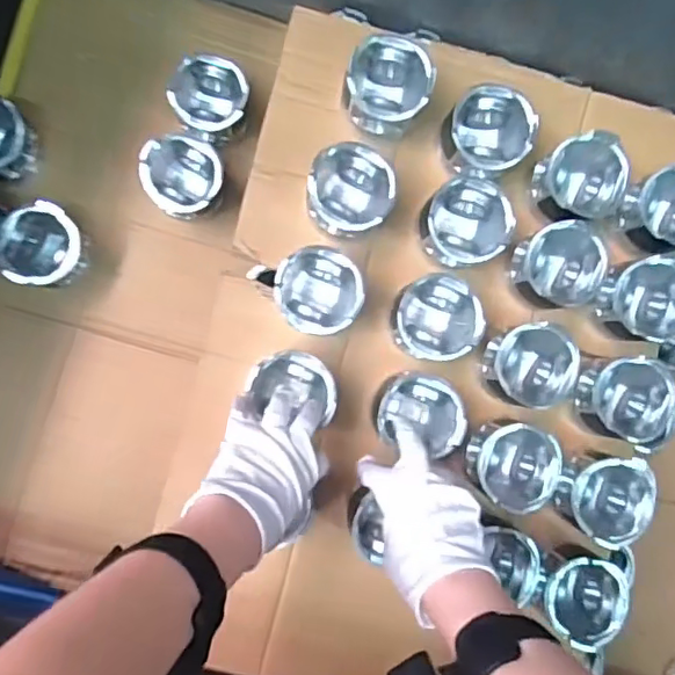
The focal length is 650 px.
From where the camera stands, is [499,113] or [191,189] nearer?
[499,113]

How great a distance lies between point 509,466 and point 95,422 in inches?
18.27

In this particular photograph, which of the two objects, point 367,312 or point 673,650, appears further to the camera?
point 673,650

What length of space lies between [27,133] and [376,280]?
399 mm

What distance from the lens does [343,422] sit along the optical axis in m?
0.68

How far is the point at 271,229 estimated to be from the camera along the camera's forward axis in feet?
2.22

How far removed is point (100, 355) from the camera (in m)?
0.74

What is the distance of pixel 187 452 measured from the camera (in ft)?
2.23

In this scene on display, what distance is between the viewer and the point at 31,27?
2.418 feet

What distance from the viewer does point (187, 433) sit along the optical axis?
679 millimetres

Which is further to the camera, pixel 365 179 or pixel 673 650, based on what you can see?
pixel 673 650

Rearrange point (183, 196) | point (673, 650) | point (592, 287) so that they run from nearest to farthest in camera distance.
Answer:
point (592, 287) → point (183, 196) → point (673, 650)

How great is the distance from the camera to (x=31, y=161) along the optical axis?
71.7cm

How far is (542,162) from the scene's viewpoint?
25.60 inches

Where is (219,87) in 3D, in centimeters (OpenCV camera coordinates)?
(-13.0, -27.7, 71.8)

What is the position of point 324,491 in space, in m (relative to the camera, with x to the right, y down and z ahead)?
(-0.014, 0.160, 0.676)

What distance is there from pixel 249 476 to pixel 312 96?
0.39 metres

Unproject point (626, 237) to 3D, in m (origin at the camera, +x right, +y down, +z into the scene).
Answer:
(0.297, -0.103, 0.666)

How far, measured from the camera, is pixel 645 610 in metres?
0.80

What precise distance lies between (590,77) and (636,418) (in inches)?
14.08

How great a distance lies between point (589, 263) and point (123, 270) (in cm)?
50.7

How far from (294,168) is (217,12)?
244mm

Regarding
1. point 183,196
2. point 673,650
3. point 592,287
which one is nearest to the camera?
point 592,287
